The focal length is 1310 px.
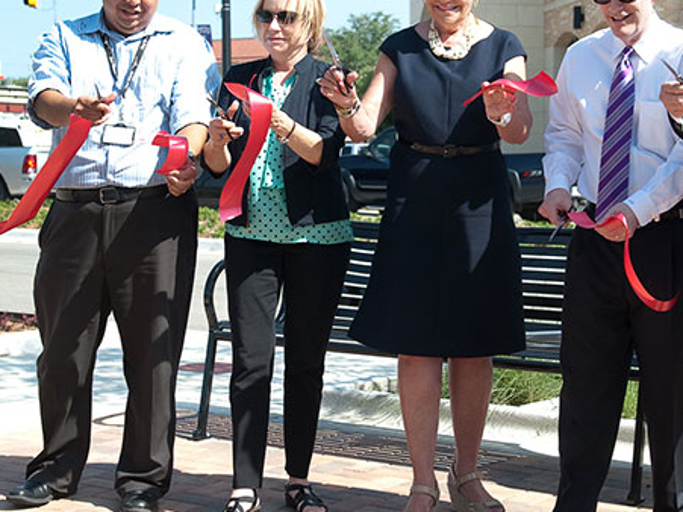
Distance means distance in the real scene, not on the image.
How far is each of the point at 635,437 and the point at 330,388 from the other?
250 centimetres

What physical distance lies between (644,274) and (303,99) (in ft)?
5.10

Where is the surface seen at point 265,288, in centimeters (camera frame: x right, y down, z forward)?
(-30, 13, 523)

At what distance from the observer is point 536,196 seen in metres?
20.6

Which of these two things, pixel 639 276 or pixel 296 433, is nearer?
pixel 639 276

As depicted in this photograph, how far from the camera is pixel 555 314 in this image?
19.8 ft

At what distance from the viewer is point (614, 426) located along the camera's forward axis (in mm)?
4705

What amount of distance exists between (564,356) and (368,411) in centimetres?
256

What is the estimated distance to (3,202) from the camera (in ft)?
84.8

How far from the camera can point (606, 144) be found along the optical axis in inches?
181

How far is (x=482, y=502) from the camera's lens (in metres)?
5.04

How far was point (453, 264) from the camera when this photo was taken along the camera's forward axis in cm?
487

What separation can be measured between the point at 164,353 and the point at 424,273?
124cm

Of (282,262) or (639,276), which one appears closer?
(639,276)

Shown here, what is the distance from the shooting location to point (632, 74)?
4528 millimetres

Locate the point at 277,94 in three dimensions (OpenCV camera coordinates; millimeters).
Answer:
(-254, -646, 5234)

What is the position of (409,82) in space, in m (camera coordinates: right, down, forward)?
(0.26, -0.65, 4.88)

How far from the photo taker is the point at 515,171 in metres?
21.2

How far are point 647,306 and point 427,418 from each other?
1.00 metres

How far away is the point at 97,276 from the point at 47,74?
0.84 meters
